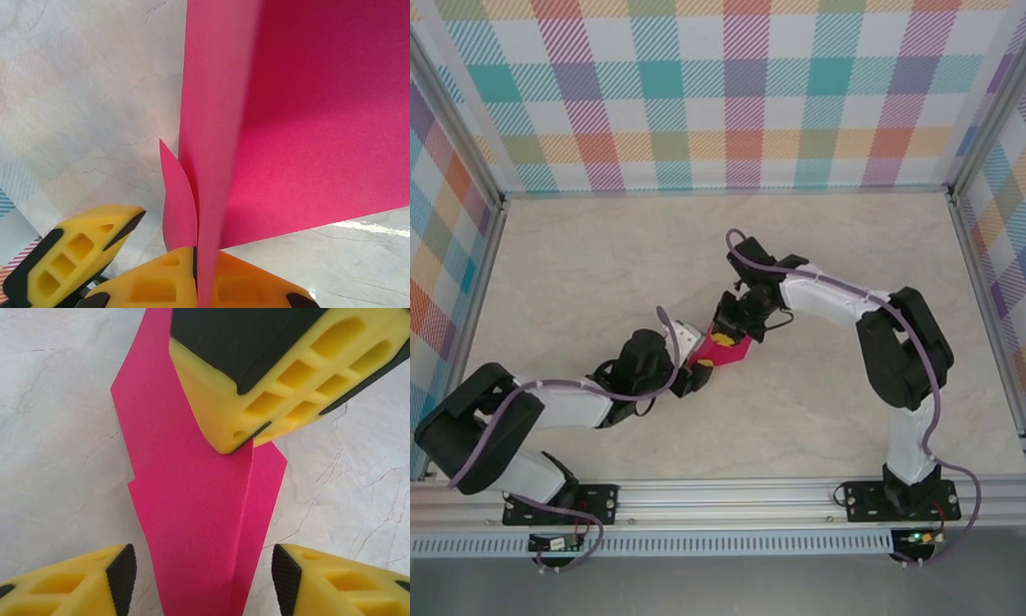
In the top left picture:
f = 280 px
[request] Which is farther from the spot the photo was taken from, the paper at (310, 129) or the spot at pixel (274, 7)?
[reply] paper at (310, 129)
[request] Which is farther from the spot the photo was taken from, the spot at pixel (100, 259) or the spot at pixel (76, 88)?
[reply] spot at pixel (76, 88)
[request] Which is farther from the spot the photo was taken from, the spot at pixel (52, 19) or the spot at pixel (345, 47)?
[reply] spot at pixel (52, 19)
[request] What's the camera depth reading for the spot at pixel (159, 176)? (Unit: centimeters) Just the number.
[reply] 18.9
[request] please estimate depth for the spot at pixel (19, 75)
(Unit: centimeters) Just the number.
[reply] 20.9
